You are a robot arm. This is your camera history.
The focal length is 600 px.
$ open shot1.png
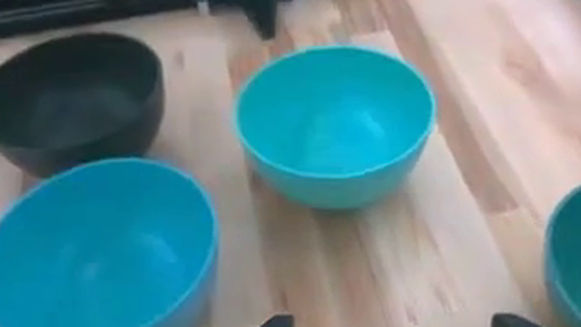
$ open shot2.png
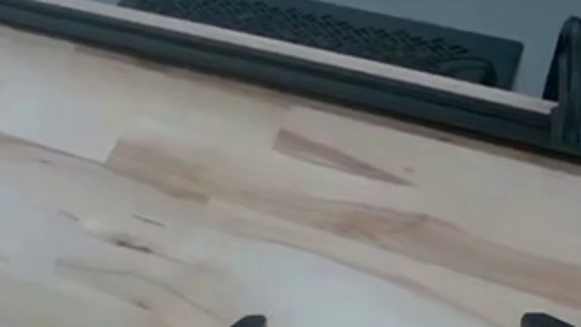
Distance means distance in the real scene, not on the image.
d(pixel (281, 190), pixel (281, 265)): 0.056 metres
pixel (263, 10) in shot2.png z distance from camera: 0.896 metres
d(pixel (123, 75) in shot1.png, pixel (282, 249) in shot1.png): 0.219 metres
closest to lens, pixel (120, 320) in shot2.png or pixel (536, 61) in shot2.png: pixel (120, 320) in shot2.png
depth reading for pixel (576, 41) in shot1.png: 0.606 metres
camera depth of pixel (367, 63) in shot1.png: 0.499 metres
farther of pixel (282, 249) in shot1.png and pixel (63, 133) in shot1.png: pixel (63, 133) in shot1.png
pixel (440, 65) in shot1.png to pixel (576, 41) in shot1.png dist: 0.147 metres
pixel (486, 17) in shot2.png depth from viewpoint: 1.560 metres
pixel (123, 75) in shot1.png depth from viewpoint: 0.546 metres
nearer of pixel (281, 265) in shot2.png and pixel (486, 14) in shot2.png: pixel (281, 265) in shot2.png
